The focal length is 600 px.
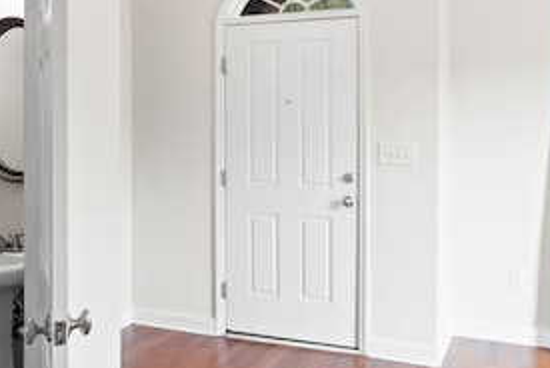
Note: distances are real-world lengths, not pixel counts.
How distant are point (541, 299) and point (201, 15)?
111 inches

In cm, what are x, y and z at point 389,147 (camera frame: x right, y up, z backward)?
(68, 23, -355)

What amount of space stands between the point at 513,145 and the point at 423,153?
669mm

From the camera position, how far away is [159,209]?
4251 mm

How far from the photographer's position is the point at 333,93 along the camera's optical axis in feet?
12.0

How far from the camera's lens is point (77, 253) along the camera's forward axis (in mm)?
2226

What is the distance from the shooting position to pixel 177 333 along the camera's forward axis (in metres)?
4.22

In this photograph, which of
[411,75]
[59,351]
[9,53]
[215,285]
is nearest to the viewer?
[59,351]

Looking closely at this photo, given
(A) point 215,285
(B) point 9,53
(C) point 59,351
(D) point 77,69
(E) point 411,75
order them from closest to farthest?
(C) point 59,351 < (D) point 77,69 < (B) point 9,53 < (E) point 411,75 < (A) point 215,285

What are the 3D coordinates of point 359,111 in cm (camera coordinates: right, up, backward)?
(51, 45, -360)

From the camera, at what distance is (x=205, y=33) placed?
3.96 metres

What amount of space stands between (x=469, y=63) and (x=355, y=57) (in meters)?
0.77

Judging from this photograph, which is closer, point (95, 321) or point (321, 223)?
point (95, 321)

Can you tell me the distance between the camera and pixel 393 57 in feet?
11.4

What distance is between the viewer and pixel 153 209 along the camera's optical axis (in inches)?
168

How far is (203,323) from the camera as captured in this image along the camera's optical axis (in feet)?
13.7

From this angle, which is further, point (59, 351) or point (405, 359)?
point (405, 359)

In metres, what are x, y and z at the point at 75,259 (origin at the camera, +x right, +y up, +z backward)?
(-0.69, -0.25, -2.22)

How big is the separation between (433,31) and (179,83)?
5.68 ft

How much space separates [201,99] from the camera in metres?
4.03

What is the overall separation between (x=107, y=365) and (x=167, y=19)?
2.42 metres

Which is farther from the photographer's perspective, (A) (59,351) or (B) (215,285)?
(B) (215,285)

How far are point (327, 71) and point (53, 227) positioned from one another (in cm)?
248
